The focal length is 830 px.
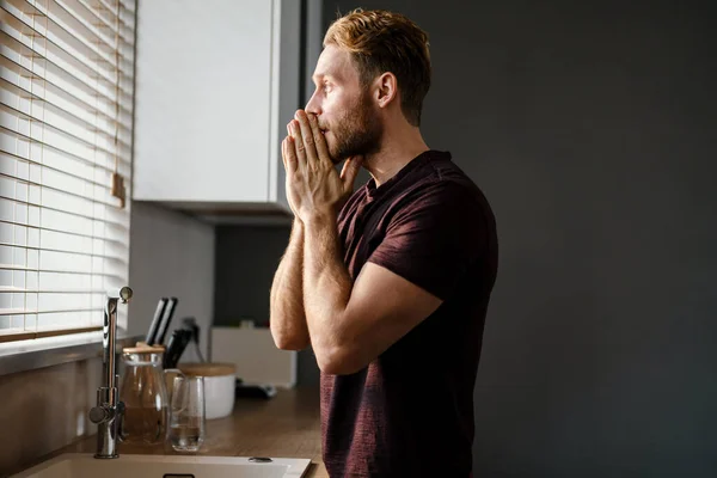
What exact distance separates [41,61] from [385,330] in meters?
0.99

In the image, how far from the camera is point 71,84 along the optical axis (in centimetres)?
189

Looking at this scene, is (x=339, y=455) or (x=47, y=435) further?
(x=47, y=435)

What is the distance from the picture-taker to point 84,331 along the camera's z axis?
6.30ft

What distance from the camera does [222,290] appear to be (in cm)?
314

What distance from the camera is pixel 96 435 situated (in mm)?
1937

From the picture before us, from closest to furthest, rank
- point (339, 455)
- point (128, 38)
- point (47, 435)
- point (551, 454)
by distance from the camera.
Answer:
point (339, 455) → point (47, 435) → point (128, 38) → point (551, 454)

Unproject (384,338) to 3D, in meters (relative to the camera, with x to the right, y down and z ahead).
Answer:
(0.04, 0.15, 1.22)

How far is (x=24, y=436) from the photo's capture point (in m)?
1.57

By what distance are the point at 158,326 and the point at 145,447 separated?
34 cm

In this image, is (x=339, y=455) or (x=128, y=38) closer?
(x=339, y=455)

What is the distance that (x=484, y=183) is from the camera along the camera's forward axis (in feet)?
11.3

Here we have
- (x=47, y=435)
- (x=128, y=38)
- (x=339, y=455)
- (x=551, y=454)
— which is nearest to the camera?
(x=339, y=455)

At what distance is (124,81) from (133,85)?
27 mm

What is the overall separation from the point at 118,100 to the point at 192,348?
1028 millimetres

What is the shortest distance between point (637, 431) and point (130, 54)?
247 cm

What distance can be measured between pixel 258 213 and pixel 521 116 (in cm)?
139

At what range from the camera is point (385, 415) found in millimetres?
1258

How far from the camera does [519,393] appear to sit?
3410 millimetres

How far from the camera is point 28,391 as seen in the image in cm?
158

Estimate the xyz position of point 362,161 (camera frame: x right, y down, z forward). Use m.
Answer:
(0.01, -0.14, 1.51)

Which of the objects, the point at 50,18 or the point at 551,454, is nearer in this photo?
the point at 50,18

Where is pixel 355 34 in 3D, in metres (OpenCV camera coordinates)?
(-0.01, -0.36, 1.47)
